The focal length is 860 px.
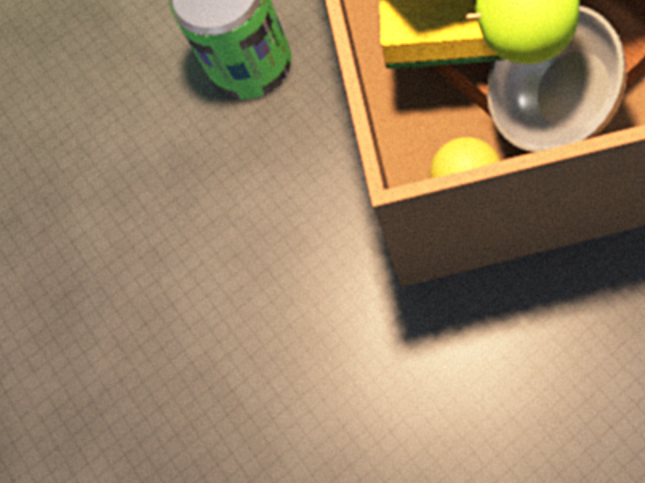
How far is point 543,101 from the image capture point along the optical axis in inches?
25.55

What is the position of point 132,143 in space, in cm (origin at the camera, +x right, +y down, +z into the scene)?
(-16.2, -8.5, 75.2)

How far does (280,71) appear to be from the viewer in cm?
72.9

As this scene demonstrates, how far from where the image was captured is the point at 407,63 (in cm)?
64.0

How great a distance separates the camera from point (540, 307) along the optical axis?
640 millimetres

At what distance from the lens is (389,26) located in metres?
0.626

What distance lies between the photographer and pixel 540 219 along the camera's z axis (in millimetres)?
584

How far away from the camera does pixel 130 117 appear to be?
2.498 feet

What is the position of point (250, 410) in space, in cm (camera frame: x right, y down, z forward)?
(-5.1, 12.2, 65.7)

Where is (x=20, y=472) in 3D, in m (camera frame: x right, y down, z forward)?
(-0.216, 0.165, 0.675)

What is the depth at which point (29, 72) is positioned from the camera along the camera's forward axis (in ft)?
2.613

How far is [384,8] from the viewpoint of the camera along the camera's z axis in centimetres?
63.5
